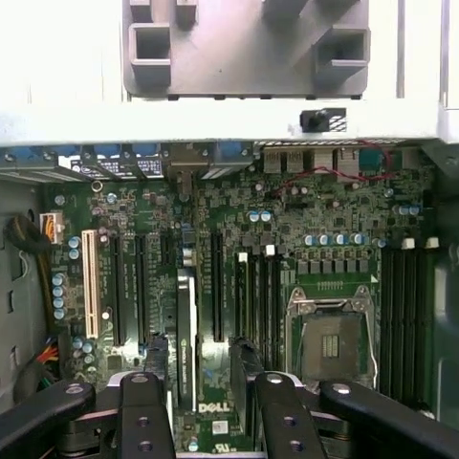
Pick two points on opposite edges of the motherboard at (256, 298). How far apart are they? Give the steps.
Actual size ≈ 30.1 cm
Edge pixels: (55, 321), (414, 281)
Size in the image = sqrt((414 - 55)^2 + (321 - 281)^2) = 361 px
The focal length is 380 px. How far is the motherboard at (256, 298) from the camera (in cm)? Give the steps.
Depth = focal length * actual size / size in the image = 380 * 30.1 / 361 = 31.7 cm
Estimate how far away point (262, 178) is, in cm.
30.5
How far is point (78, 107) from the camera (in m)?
0.152
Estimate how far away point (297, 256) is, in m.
0.310
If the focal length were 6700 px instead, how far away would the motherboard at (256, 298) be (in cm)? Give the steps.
Depth = focal length * actual size / size in the image = 6700 * 30.1 / 361 = 558.6 cm
